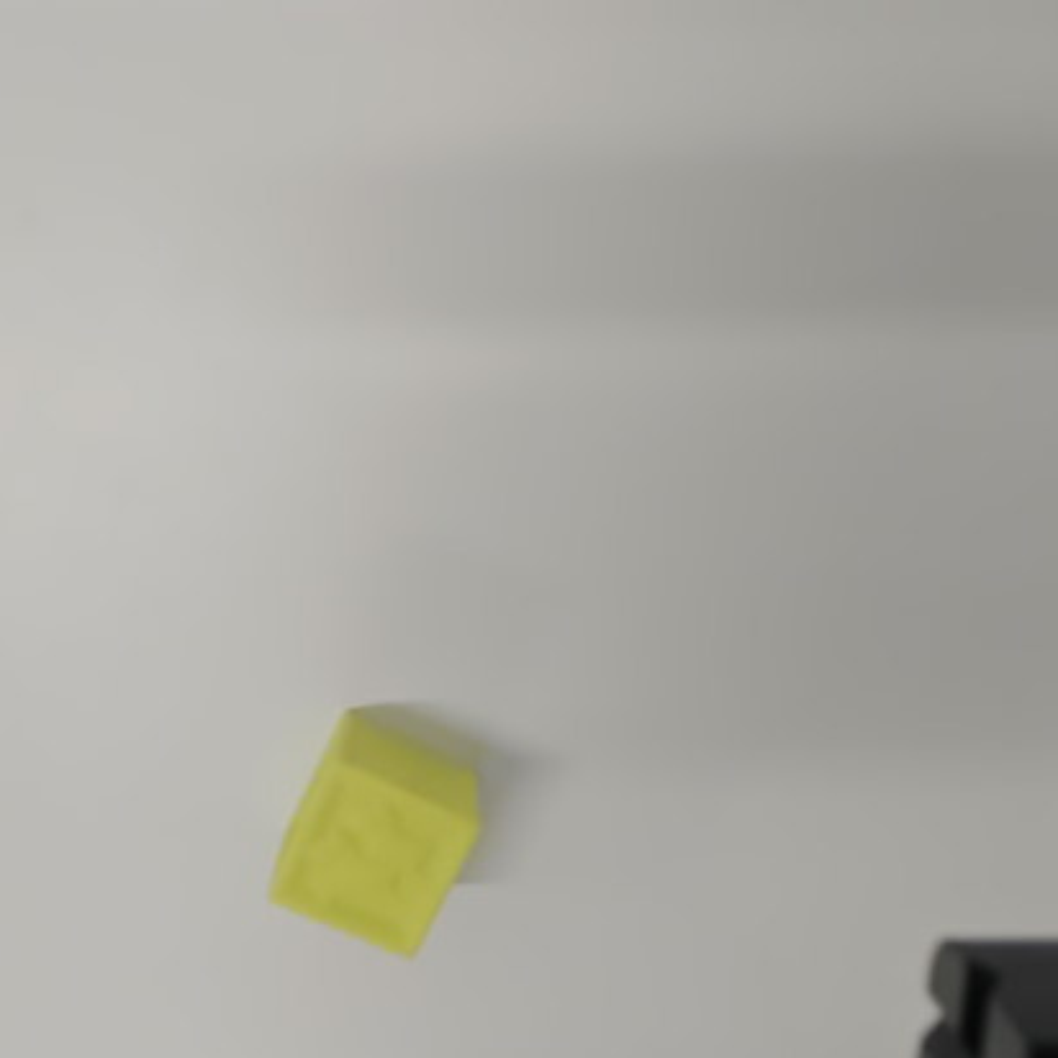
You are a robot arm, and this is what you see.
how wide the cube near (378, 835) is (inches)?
Best guess: 2.2 inches.

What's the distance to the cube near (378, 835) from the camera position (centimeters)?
42.7 centimeters or so.

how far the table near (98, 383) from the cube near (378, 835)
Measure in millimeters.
179 millimeters

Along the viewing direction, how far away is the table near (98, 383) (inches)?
Roughly 17.4 inches from the viewpoint.

